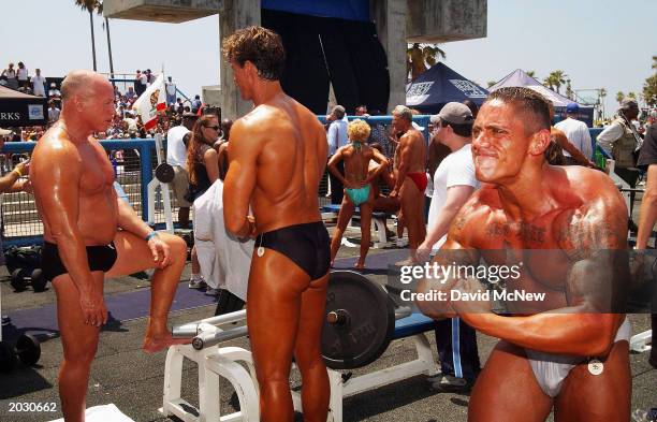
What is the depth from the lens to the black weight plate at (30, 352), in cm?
498.0
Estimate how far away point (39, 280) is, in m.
7.512
